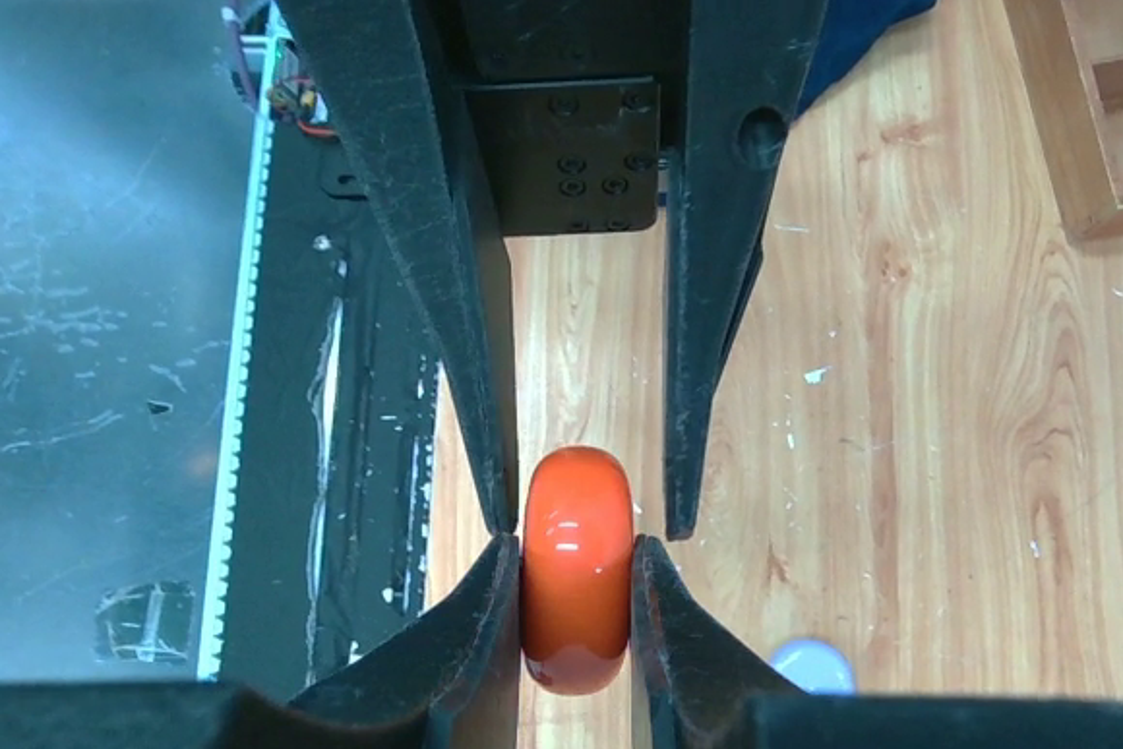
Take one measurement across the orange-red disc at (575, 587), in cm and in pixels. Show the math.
True size ≈ 4.5 cm
Edge pixels: (571, 694), (581, 448)
Size in pixels = √((581 − 571)² + (694 − 448)²) = 246 px
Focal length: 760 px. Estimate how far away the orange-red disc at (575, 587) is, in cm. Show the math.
Distance = focal length × true size ÷ size in pixels = 760 × 4.5 ÷ 246 = 13.9 cm
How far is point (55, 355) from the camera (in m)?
0.461
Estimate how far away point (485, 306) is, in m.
0.138
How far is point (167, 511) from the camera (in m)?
0.447
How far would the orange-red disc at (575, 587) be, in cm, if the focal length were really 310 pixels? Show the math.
Distance = focal length × true size ÷ size in pixels = 310 × 4.5 ÷ 246 = 5.7 cm
